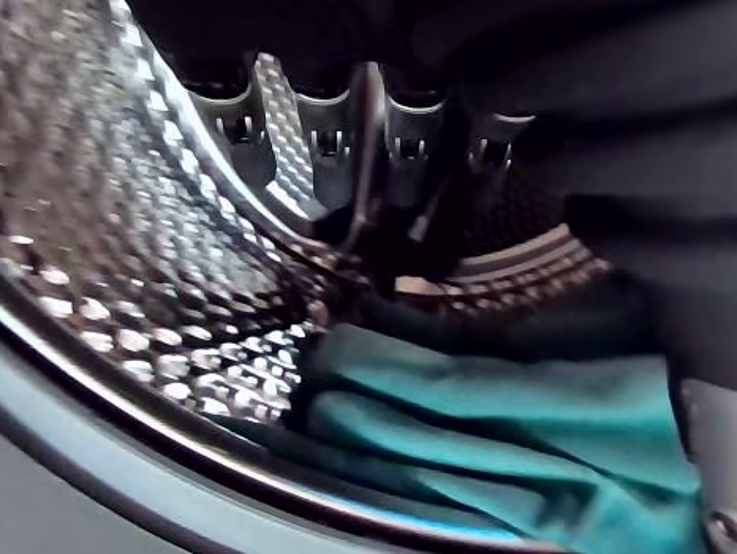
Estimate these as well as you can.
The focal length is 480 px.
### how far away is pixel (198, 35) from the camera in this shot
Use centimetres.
9.8 cm.

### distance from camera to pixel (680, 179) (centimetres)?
6.6 cm.

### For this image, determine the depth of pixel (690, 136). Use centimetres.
6.1 cm.

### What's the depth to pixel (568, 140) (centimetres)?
7.1 cm.

